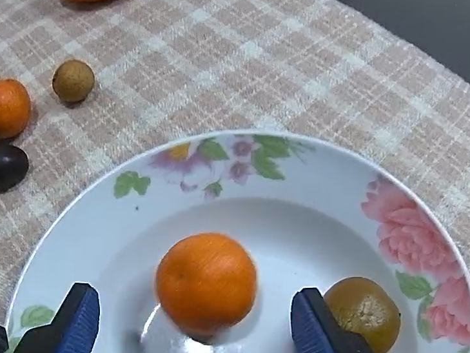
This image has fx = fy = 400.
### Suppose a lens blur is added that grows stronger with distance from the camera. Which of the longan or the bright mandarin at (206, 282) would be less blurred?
The bright mandarin.

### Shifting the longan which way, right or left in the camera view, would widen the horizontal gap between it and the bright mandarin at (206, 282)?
Left.

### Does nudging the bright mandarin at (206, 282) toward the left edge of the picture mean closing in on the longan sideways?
Yes.

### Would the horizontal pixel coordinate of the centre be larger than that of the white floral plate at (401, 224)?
No.

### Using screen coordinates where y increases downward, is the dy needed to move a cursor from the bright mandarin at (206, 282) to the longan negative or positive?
Negative.

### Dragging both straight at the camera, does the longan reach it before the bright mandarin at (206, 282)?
No.

